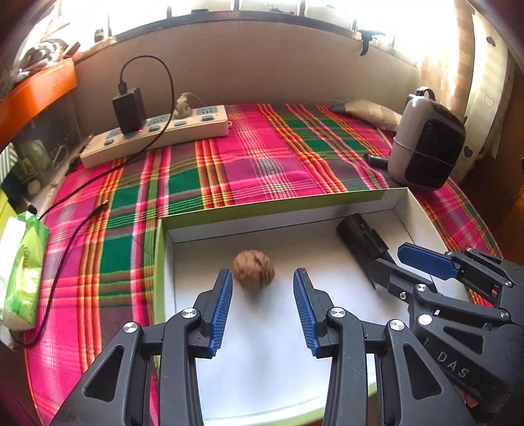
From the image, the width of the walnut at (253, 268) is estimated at 29mm.
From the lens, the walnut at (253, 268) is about 126mm away.
